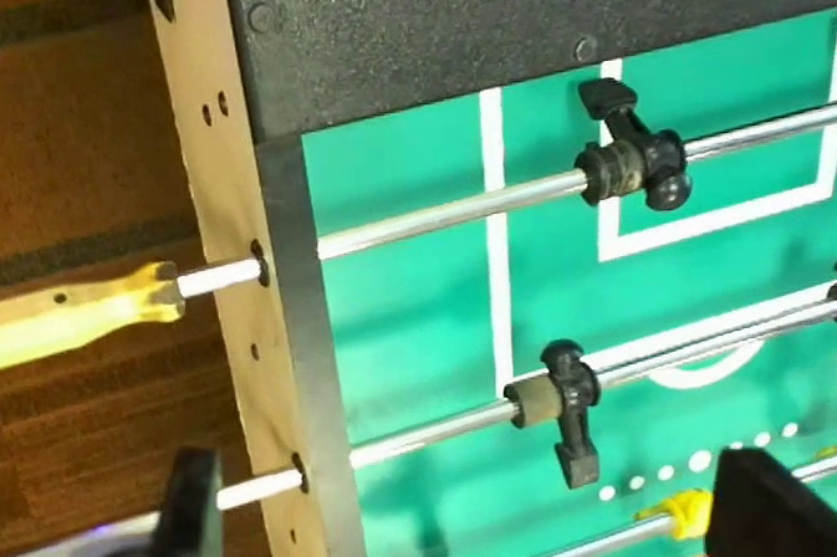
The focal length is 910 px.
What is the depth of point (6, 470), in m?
1.845
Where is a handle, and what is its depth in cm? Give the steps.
Location: (5, 333)
Edges: (59, 287), (74, 348)
Span in the image = sqrt((74 - 59)^2 + (348 - 287)^2) = 63 px
Physical span: about 3.7 cm
Distance from the camera = focal length * physical span / span in the image = 910 * 3.7 / 63 = 53.4 cm
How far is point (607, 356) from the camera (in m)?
0.761
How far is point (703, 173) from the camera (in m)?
0.705
